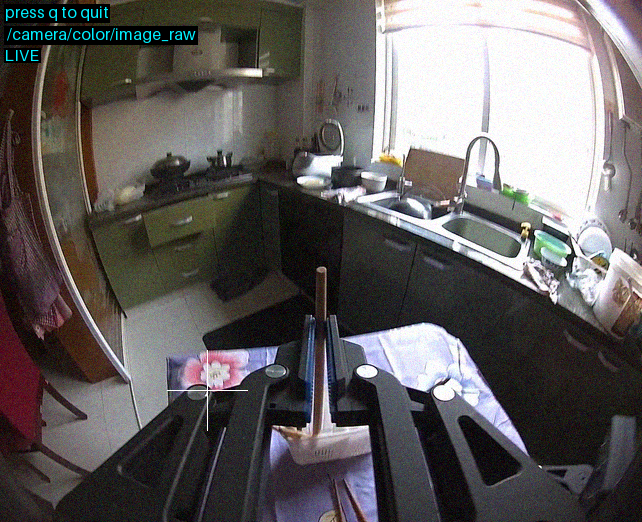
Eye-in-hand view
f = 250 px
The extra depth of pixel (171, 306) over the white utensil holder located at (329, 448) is 1.39 m.
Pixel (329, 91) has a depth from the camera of 1.61 m.
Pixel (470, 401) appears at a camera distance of 0.36 m.
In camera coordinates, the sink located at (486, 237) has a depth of 0.98 m.
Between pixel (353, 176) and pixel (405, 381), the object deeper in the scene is pixel (353, 176).
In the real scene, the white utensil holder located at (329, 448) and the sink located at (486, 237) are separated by 1.14 m, point to point.
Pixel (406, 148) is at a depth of 1.48 m.
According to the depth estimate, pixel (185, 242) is 1.55 m from the camera.
